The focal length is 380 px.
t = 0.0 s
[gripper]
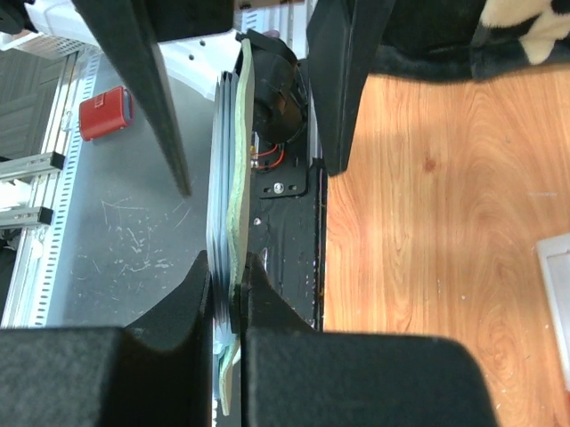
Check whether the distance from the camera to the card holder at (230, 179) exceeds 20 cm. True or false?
False

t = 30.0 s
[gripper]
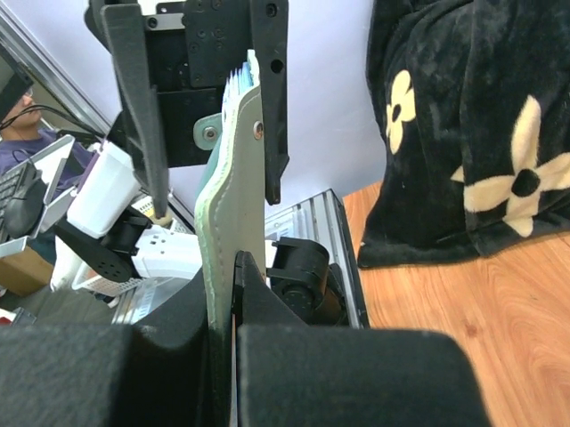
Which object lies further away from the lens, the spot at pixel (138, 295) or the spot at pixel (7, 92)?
spot at pixel (138, 295)

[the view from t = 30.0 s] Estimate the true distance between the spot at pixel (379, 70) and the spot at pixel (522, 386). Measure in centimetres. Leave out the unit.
47.2

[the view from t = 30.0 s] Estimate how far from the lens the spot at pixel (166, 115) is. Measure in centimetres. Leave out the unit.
22.9

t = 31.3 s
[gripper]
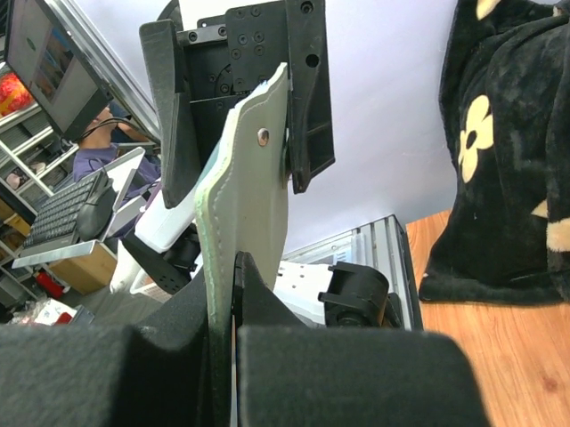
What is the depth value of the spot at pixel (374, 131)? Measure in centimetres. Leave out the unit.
69.6

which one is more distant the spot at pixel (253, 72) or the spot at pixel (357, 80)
spot at pixel (357, 80)

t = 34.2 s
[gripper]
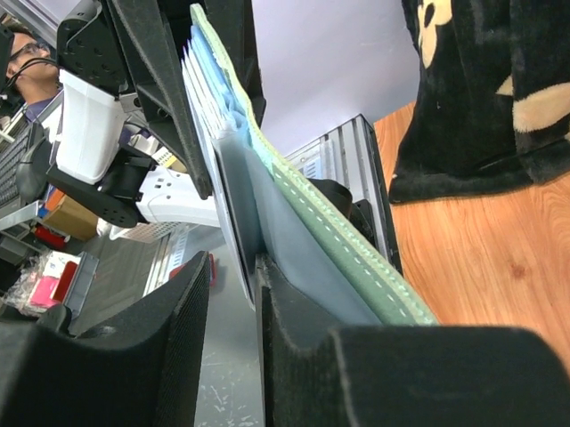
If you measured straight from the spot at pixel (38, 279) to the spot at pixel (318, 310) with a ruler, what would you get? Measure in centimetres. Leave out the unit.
373.3

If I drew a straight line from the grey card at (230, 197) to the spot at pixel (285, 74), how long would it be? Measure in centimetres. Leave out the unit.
60.2

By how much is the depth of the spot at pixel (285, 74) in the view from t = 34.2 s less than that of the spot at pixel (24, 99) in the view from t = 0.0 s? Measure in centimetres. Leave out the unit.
169.5

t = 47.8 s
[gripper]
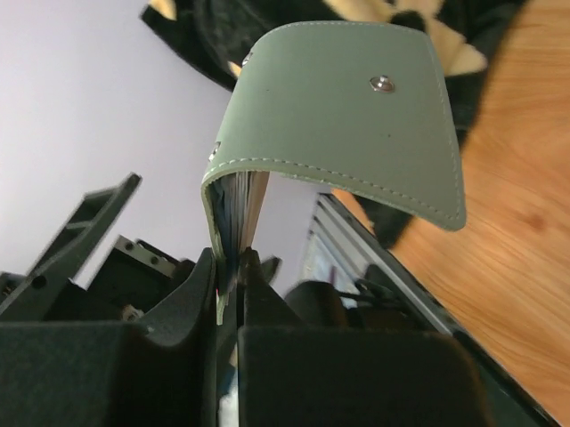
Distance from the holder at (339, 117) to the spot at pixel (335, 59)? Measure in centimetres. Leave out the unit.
2.9

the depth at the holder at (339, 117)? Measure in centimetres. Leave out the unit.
12.0

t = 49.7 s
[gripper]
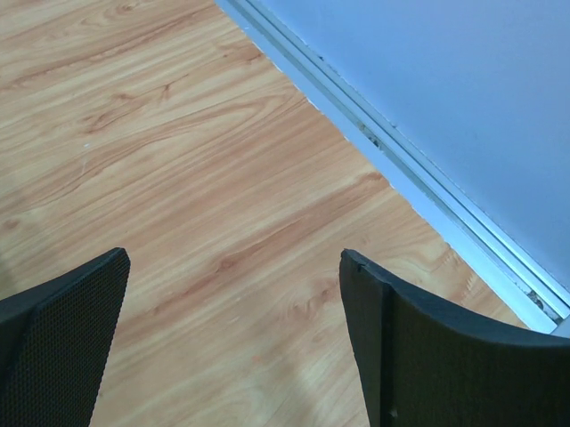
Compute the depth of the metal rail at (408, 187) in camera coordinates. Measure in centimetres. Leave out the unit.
32.7

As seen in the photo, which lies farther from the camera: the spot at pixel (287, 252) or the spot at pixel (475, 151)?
spot at pixel (475, 151)

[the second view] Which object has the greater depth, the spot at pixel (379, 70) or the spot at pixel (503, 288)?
spot at pixel (379, 70)

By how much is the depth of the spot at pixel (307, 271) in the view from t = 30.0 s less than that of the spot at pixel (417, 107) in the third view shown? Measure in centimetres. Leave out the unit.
18.7

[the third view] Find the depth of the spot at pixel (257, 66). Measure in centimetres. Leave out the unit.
23.8

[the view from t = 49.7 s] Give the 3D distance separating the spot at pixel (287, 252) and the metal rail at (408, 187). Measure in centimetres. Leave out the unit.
12.3

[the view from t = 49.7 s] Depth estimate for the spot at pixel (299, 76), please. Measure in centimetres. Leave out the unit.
36.9

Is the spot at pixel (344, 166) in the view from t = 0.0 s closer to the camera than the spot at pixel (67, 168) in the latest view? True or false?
True

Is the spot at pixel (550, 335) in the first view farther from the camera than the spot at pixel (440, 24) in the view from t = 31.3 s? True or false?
False

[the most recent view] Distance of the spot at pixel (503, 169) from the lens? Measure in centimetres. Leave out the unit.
33.4

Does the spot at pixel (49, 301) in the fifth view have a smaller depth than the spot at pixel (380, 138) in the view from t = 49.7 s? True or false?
True

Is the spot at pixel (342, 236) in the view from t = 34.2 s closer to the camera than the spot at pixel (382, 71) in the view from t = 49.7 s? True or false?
True

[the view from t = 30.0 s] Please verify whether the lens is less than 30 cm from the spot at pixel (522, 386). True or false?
False

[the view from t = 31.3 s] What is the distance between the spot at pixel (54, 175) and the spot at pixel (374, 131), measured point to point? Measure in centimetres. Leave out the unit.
414.0

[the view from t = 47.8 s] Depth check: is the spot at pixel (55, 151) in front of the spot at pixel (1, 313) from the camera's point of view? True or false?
False

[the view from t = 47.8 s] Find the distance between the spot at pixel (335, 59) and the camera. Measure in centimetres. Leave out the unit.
13.6

